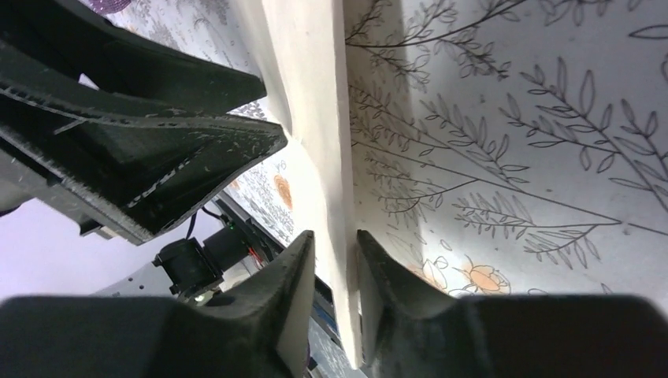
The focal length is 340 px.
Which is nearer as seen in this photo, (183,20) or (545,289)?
(545,289)

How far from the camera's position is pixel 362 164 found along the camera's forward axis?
167mm

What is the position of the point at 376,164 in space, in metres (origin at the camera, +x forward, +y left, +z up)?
(0.158, -0.018, 0.013)

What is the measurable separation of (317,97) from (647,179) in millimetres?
111

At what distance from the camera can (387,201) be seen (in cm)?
16.8

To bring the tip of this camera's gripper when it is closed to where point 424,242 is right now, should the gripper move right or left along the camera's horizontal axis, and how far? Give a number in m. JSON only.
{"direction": "right", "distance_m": 0.042}

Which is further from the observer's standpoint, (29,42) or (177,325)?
(29,42)

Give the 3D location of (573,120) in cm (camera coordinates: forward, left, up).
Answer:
(8.0, -5.6, 1.7)

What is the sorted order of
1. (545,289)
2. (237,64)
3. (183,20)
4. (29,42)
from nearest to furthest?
(545,289), (29,42), (237,64), (183,20)

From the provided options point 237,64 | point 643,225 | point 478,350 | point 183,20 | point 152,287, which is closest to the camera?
point 478,350

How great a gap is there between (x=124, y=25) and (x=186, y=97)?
14.66 inches

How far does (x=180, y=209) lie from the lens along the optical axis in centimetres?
16.4

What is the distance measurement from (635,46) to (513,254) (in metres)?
0.074

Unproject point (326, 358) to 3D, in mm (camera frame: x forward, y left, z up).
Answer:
(657, 21, -321)

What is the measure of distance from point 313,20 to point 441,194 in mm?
82

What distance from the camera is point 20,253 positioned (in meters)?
0.642

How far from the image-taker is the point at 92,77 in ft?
0.556

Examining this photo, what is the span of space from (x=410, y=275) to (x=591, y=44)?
0.217ft

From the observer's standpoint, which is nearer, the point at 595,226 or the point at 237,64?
the point at 595,226

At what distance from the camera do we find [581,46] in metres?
0.071

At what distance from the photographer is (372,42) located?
0.118 m

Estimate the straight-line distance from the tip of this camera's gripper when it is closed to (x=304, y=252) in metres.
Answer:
0.038

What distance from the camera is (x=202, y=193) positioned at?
16.7cm

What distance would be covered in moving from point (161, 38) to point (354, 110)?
0.957ft

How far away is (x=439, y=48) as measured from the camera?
98mm

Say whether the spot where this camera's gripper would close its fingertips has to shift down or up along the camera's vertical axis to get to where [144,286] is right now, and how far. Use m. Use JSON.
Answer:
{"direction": "down", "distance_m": 0.108}

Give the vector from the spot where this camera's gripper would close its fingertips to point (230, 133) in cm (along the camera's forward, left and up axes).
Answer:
(0.6, 4.8, 4.5)
